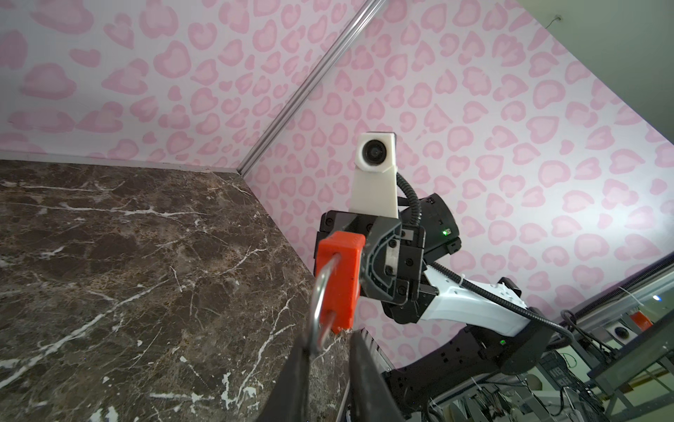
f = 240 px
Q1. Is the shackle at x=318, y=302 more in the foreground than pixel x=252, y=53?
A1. yes

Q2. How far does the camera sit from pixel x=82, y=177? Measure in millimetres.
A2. 447 millimetres

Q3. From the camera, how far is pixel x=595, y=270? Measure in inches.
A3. 25.0 inches

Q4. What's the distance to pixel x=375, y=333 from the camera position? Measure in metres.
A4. 0.852 metres

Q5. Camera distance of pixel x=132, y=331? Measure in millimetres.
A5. 356 millimetres

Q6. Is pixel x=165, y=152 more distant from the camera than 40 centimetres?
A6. yes

